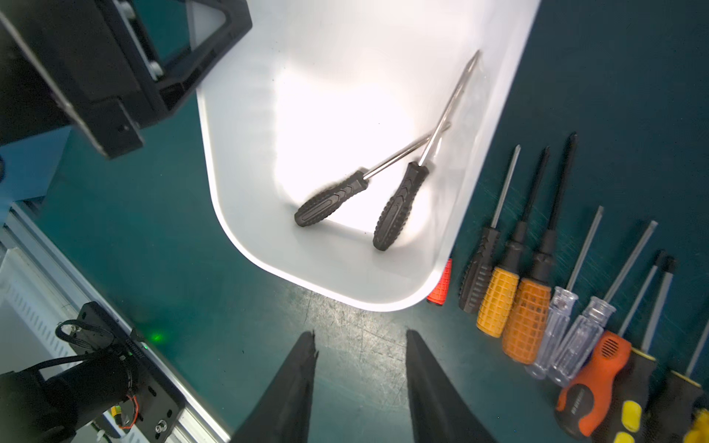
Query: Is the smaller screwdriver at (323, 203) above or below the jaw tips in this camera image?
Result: above
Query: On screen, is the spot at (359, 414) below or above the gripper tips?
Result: below
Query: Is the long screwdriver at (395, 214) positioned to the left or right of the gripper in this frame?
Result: right
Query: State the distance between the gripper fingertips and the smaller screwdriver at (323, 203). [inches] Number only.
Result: 5.5
